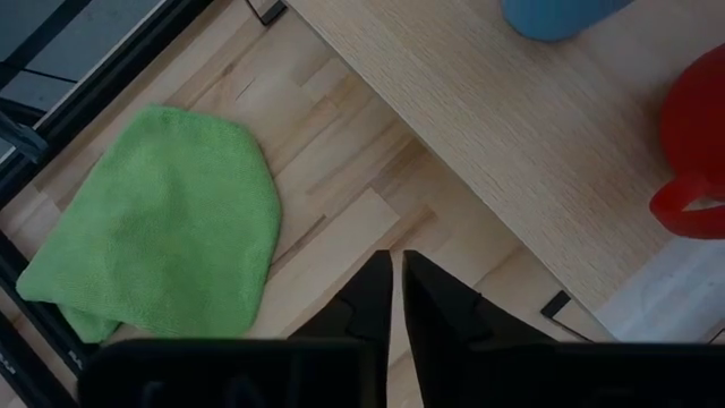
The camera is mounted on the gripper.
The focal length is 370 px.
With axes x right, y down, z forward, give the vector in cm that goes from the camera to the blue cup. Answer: (8.8, -9.0, 17.6)
